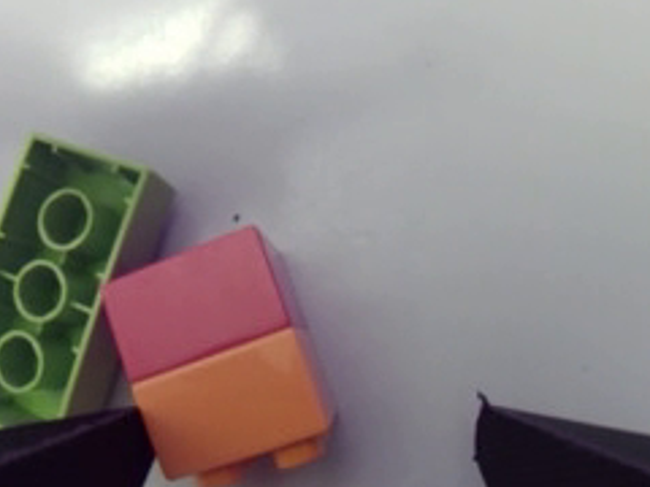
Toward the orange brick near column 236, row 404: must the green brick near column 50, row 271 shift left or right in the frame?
right
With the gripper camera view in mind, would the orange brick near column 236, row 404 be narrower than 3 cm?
yep
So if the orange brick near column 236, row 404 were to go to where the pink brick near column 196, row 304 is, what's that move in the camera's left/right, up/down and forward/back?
0.7 cm to the left, 1.7 cm up, 0.3 cm forward
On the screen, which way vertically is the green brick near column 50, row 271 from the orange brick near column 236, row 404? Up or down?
up
